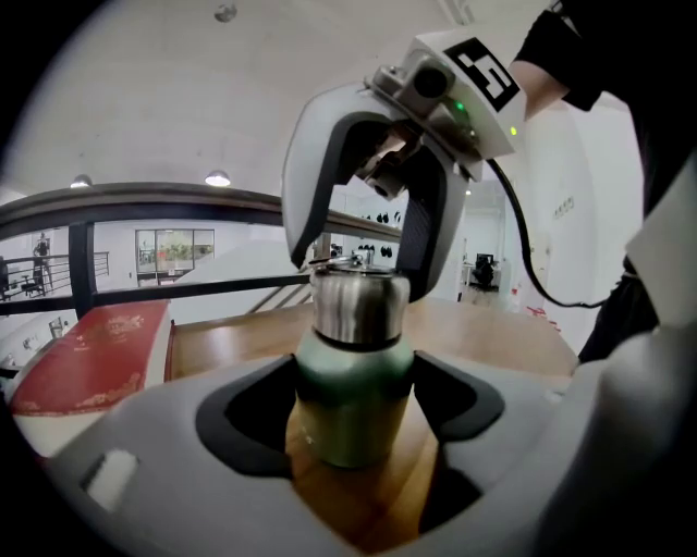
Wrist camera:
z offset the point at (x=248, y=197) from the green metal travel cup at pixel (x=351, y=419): 25 cm
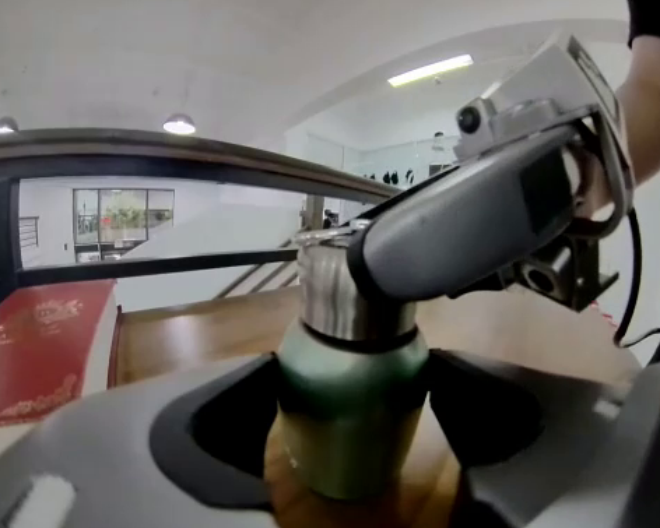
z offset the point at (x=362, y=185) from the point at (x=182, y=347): 41 cm
